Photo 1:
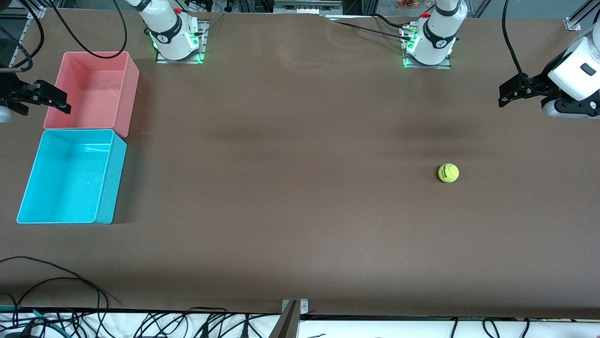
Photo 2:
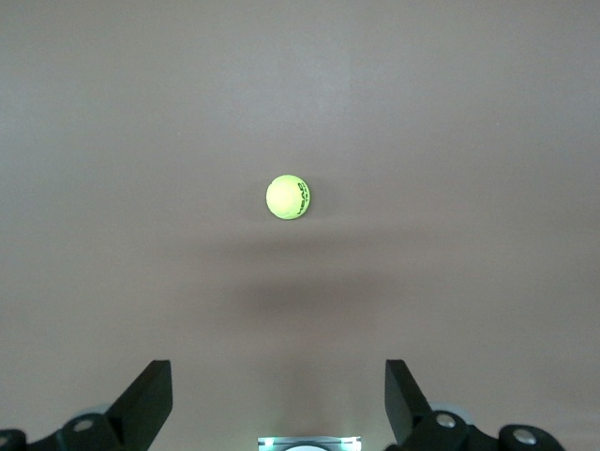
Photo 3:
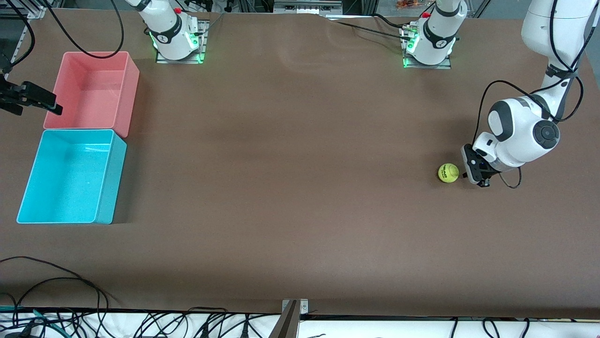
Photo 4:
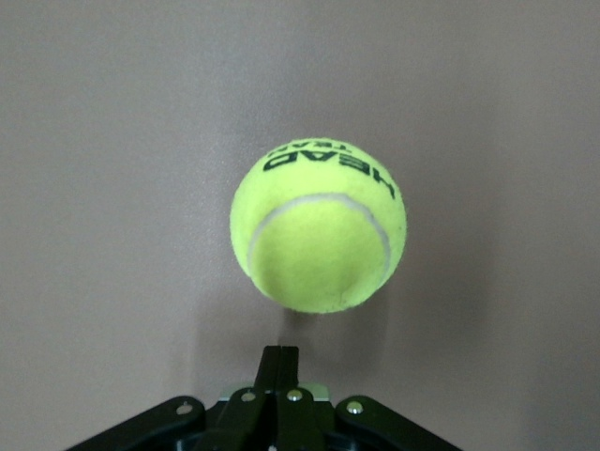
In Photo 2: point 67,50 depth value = 54.5 cm.
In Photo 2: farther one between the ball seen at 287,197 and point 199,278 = Point 199,278.
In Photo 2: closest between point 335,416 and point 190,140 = Point 190,140.
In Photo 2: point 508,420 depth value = 64.7 cm.
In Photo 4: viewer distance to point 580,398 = 17.1 cm.
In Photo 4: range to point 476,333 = 16.9 cm.
